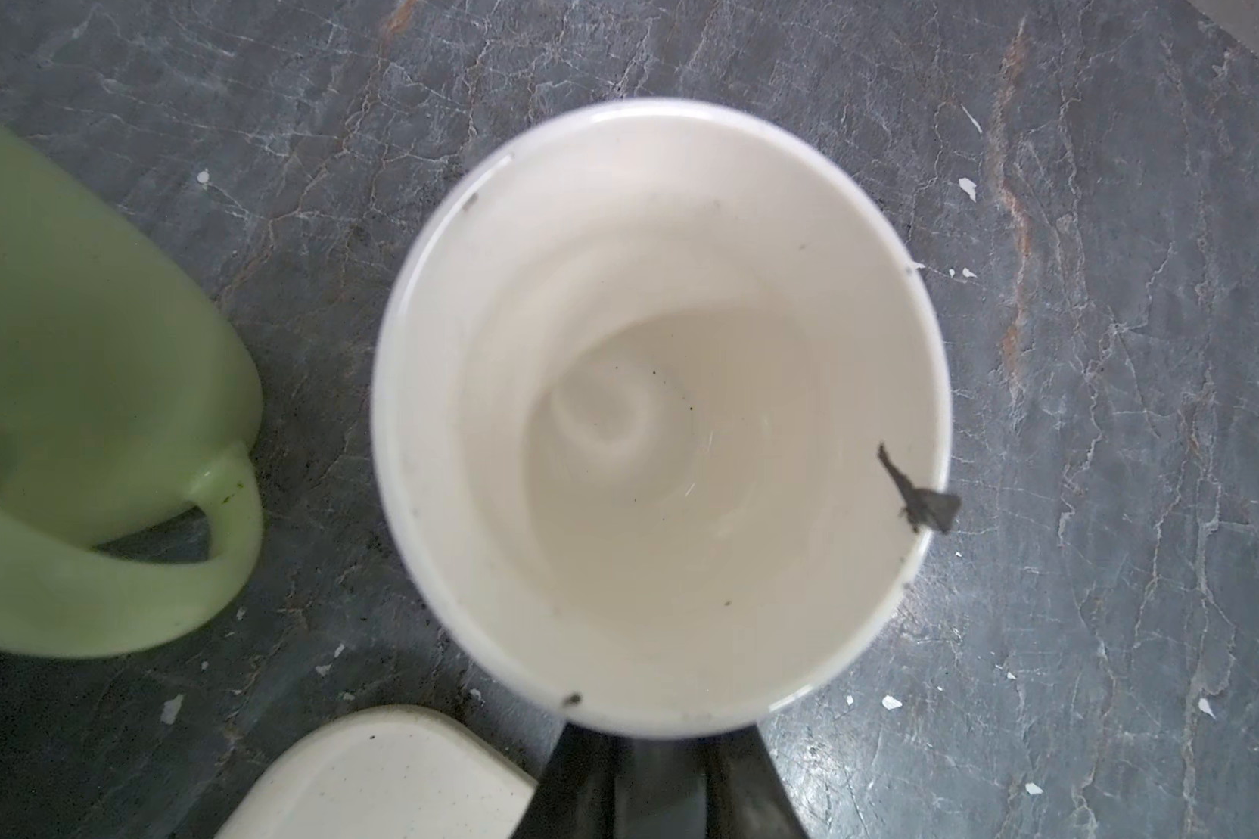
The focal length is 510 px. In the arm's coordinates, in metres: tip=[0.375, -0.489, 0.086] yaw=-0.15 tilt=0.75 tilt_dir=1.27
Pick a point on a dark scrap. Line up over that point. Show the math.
Dark scrap: at (920, 499)
Spot straight below the gripper: (625, 640)
Offset right in the picture: about 0.034 m
Offset up in the picture: about 0.030 m
Picture right, in the arm's axes = (cos(yaw), sin(yaw)) = (cos(-0.15), sin(-0.15)) = (0.989, -0.149)
Picture up, in the arm's axes = (-sin(yaw), cos(yaw)) = (0.149, 0.989)
Move = offset right * picture right + offset up * picture up = 0.034 * (0.989, -0.149) + 0.030 * (0.149, 0.989) = (0.038, 0.025) m
New position = tip + move = (0.375, -0.489) + (0.038, 0.025) = (0.413, -0.464) m
Length of the move = sqrt(0.038^2 + 0.025^2) = 0.045 m
Lined up before moving (within 0.02 m)? 0.045 >= 0.02, so no
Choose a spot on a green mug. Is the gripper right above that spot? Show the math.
Green mug: at (67, 414)
Spot straight below the gripper: (625, 640)
Offset right in the picture: about -0.100 m
Offset up in the picture: about 0.046 m
Picture right, in the arm's axes = (cos(yaw), sin(yaw)) = (cos(-0.15), sin(-0.15)) = (0.989, -0.149)
Picture up, in the arm's axes = (-sin(yaw), cos(yaw)) = (0.149, 0.989)
Move = offset right * picture right + offset up * picture up = -0.100 * (0.989, -0.149) + 0.046 * (0.149, 0.989) = (-0.092, 0.060) m
New position = tip + move = (0.375, -0.489) + (-0.092, 0.060) = (0.283, -0.429) m
Length of the move = sqrt((-0.092)^2 + 0.060^2) = 0.110 m
Lined up (within 0.02 m)? 0.110 >= 0.02, so no
